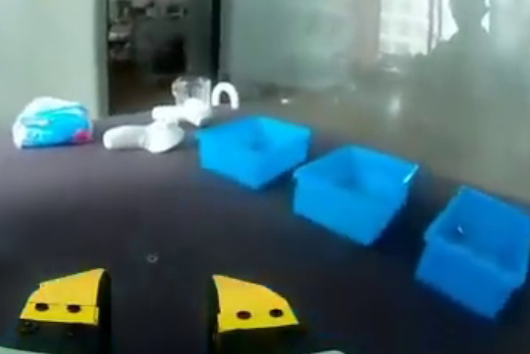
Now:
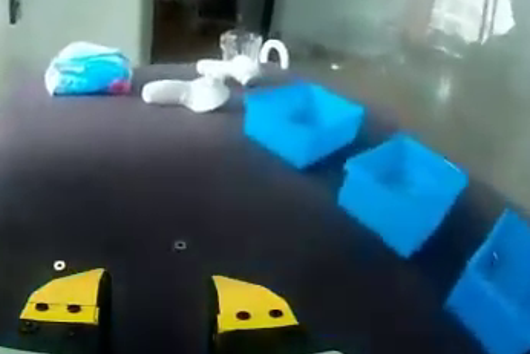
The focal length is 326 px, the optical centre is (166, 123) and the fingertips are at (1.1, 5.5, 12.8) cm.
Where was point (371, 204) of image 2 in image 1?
[325, 206]
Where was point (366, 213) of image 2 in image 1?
[321, 215]
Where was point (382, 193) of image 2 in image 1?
[335, 195]
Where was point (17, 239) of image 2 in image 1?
[3, 270]
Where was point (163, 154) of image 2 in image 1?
[128, 189]
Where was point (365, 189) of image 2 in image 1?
[317, 193]
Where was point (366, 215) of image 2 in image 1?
[322, 216]
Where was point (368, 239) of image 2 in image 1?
[327, 237]
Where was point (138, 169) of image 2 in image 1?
[107, 204]
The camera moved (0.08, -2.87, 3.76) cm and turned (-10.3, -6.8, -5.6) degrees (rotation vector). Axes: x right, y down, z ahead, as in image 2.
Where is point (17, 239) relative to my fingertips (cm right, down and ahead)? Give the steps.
Same point in image 1: (3, 270)
Lens distortion: too large to triangulate
Depth by eye ≈ 25.5 cm
Right of the camera ≈ -13.3 cm
Down from the camera ≈ 10.3 cm
From the fingertips = (right, down, depth) - fingertips = (-13.3, 10.3, 25.5) - (1.1, 5.5, 12.8) = (-14.4, 4.8, 12.7) cm
Would the fingertips close on that exact spot? no
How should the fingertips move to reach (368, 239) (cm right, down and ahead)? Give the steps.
Same point in image 1: (327, 237)
Lens distortion: too large to triangulate
Depth by eye ≈ 26.4 cm
Right of the camera ≈ 20.1 cm
Down from the camera ≈ 11.6 cm
From the fingertips = (right, down, depth) - fingertips = (20.1, 11.6, 26.4) - (1.1, 5.5, 12.8) = (19.0, 6.1, 13.6) cm
Would the fingertips close on that exact spot? no
